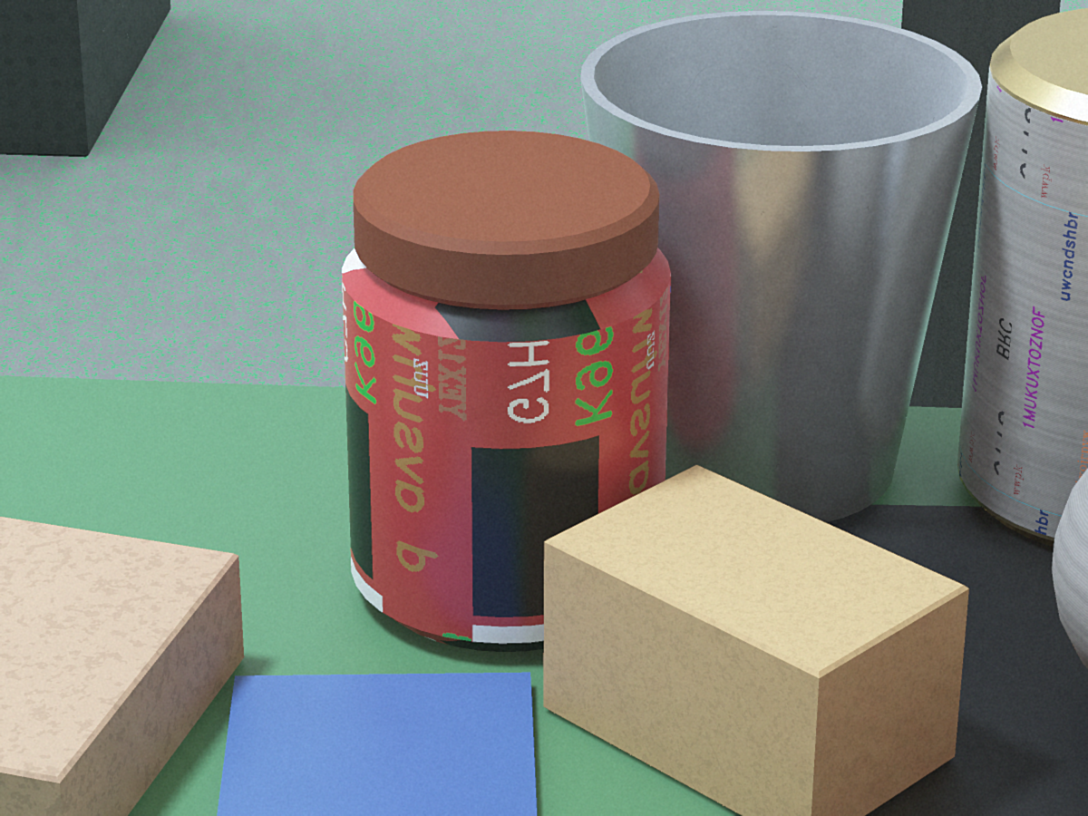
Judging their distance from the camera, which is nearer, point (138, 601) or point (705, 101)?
point (138, 601)

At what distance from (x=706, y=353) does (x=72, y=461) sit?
16.2cm

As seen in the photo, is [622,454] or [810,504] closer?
[622,454]

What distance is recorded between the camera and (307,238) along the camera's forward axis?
8.909 ft

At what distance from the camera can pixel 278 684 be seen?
0.587 meters

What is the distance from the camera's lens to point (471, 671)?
59.8 centimetres

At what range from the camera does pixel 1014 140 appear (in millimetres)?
612

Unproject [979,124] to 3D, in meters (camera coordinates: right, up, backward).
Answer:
(0.314, 0.204, -2.019)

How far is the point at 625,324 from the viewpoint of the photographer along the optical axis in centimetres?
57.4

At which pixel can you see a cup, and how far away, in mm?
(791, 233), 607 mm

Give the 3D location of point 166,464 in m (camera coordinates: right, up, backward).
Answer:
(-0.092, -0.014, -0.680)

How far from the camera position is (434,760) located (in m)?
0.562

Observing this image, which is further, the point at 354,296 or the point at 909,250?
the point at 909,250

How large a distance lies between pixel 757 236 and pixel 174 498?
0.157 m

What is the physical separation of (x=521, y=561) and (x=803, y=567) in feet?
0.213

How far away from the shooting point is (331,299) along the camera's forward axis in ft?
8.496

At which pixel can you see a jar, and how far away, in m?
(497, 371), 0.567 m

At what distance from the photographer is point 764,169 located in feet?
1.963
